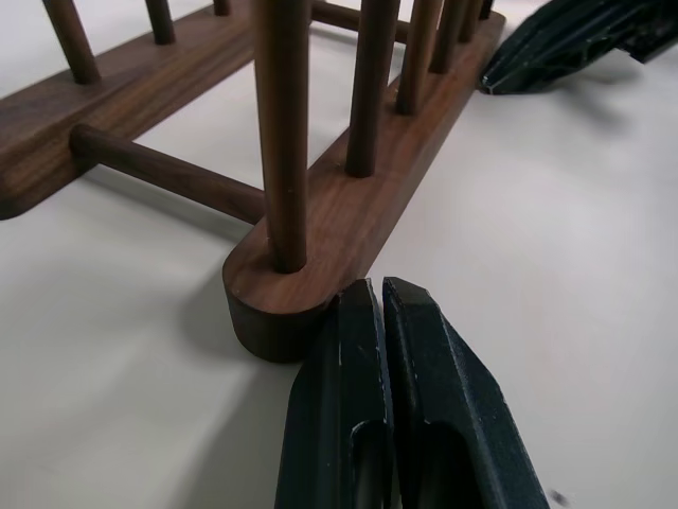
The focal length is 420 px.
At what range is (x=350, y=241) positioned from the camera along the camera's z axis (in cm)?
9.6

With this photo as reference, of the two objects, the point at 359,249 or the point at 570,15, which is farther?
the point at 570,15

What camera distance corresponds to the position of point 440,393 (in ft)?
0.200

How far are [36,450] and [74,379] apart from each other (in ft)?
0.045

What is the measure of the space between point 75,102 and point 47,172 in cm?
2.4

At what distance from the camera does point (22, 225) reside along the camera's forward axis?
4.42 inches

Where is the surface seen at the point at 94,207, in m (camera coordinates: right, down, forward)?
(-0.069, -0.014, 0.119)

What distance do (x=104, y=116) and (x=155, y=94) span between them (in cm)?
2.3

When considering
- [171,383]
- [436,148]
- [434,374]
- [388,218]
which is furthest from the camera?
[436,148]

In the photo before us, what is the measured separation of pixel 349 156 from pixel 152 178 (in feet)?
0.180

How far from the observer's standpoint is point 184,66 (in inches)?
6.18

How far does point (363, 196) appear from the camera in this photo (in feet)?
0.349

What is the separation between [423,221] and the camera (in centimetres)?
12.8

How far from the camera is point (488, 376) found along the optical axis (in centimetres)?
6.9

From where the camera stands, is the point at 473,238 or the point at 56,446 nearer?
the point at 56,446

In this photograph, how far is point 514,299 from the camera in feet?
0.364

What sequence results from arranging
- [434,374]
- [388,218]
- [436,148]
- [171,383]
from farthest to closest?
[436,148], [388,218], [171,383], [434,374]

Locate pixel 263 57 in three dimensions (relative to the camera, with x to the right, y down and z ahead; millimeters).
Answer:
(-10, -28, 59)

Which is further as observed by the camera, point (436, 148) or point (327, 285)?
point (436, 148)

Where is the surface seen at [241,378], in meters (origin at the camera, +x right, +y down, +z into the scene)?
(-0.020, 0.026, 0.089)

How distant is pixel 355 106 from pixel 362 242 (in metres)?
0.034

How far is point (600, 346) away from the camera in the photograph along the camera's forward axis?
0.339ft

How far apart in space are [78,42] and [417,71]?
0.338 ft
